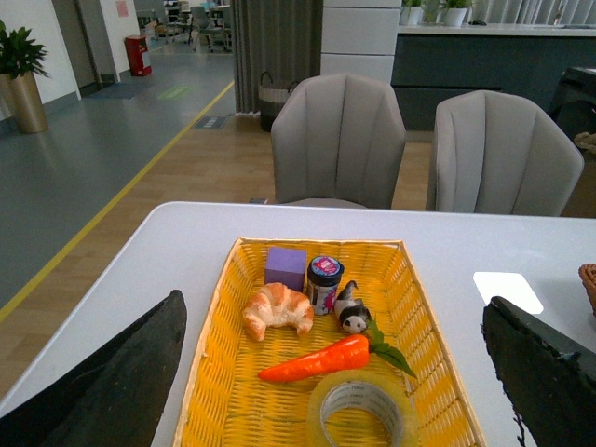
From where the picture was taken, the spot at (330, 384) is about 391 millimeters away.
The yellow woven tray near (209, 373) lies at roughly 407 millimeters from the camera.
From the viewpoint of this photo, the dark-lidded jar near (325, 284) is 500 millimeters away.
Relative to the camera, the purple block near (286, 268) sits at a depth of 533 millimeters.
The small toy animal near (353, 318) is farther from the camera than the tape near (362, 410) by 76 millimeters.
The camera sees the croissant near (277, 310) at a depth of 501 millimeters.
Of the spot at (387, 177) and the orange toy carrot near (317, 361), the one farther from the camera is the spot at (387, 177).
